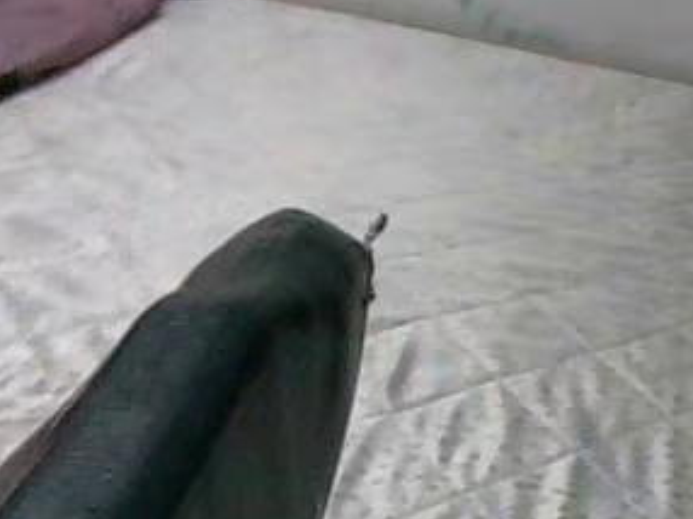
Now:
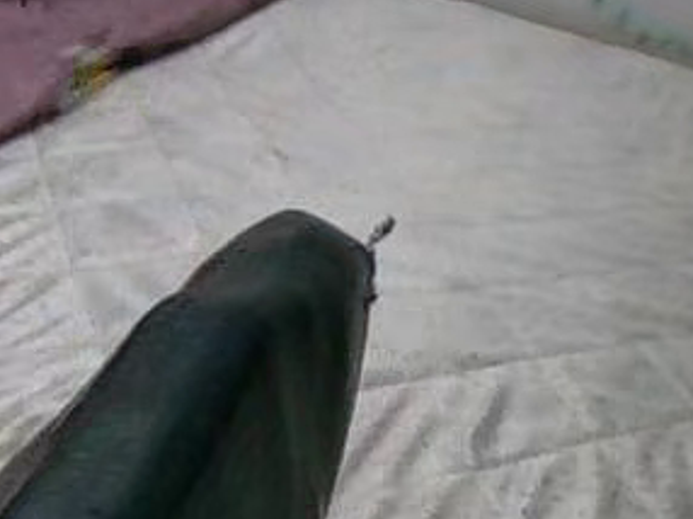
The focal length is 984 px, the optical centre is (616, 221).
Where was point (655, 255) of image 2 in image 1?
[540, 222]
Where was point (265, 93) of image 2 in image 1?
[152, 107]
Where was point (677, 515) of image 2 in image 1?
[576, 431]
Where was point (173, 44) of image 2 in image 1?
[51, 69]
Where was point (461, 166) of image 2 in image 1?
[351, 158]
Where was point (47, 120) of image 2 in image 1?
out of view
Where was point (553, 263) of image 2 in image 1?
[446, 235]
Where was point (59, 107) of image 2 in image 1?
out of view
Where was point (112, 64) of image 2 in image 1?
out of view
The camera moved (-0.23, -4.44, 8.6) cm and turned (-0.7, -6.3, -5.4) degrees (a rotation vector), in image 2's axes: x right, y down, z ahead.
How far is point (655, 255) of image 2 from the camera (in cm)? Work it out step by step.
In image 1: (540, 222)
Lens distortion: small
With the camera's turn undone = (540, 222) rotated by (0.7, 6.3, 5.4) degrees = (649, 208)
Shift in y = 208 − 255 = -47 px
Pixels from centre = 208 − 221 = -13 px
Depth = (focal length × move down − pixels from centre × move ahead) ÷ shift = (984 × (-4.44) − (-13) × 8.6) ÷ (-47) = (-4368.96 − (-111.8)) ÷ (-47) = -4257.16 ÷ (-47) = 90.6 cm
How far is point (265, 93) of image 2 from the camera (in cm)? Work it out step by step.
In image 1: (152, 107)
Lens distortion: small
With the camera's turn undone = (152, 107) rotated by (0.7, 6.3, 5.4) degrees = (290, 64)
Shift in y = 64 − 93 = -29 px
Pixels from centre = 64 − 221 = -157 px
Depth = (focal length × move down − pixels from centre × move ahead) ÷ shift = (984 × (-4.44) − (-157) × 8.6) ÷ (-29) = (-4368.96 − (-1350.2)) ÷ (-29) = -3018.76 ÷ (-29) = 104.1 cm
